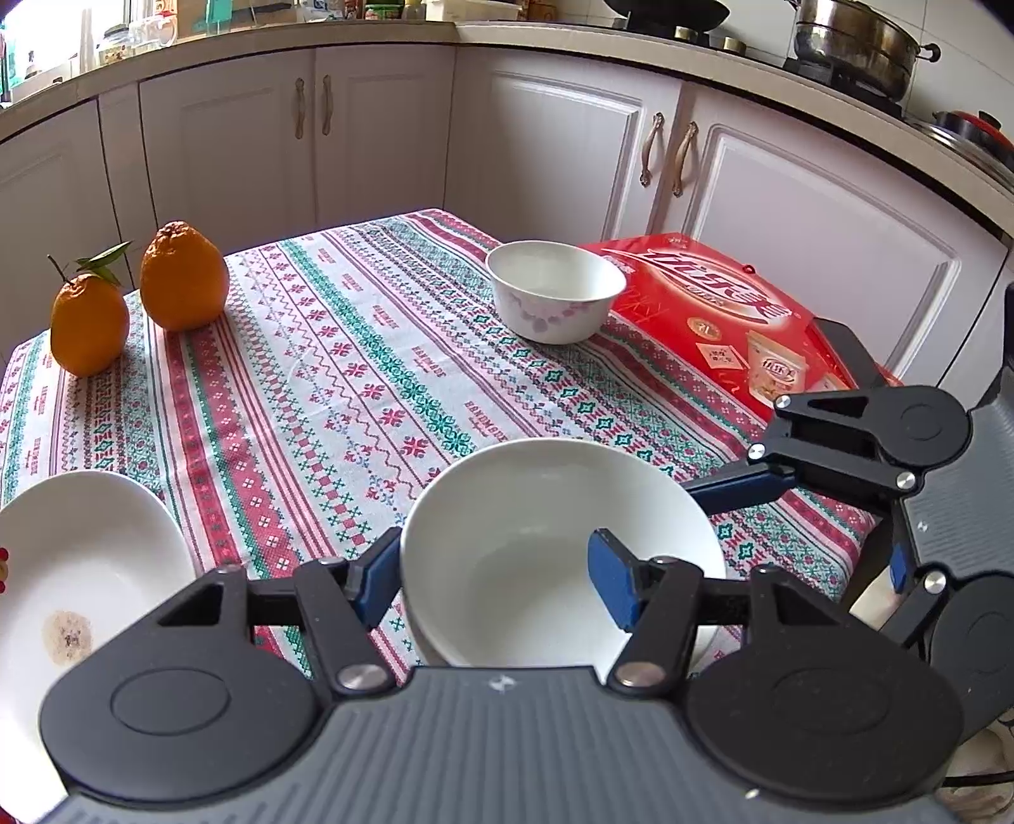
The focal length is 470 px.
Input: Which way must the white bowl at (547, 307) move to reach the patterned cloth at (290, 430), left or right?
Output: left
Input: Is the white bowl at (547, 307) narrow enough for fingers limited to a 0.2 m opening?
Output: yes
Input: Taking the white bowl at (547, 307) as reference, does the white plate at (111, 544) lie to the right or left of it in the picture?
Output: left
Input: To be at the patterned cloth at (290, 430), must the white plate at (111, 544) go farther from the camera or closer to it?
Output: farther
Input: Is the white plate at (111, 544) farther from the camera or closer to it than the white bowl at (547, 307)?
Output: closer
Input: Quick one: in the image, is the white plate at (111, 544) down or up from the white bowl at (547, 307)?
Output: down
